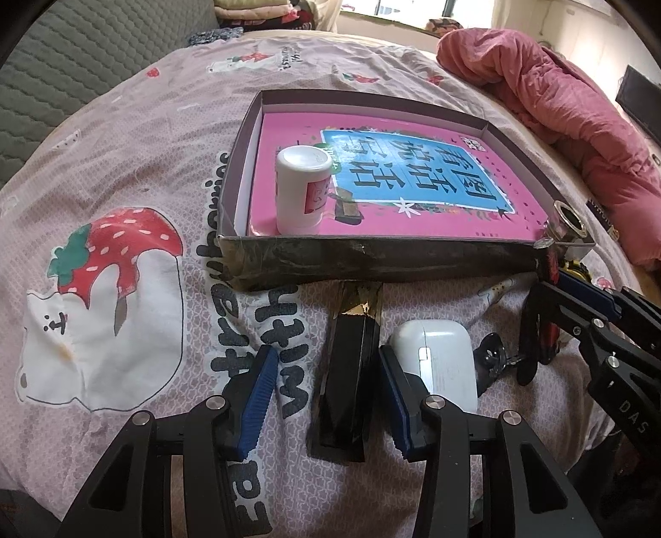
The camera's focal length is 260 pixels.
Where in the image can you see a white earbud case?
(437, 358)

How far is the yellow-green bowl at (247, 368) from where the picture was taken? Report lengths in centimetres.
I can't spot any yellow-green bowl.

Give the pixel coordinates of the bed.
(134, 132)

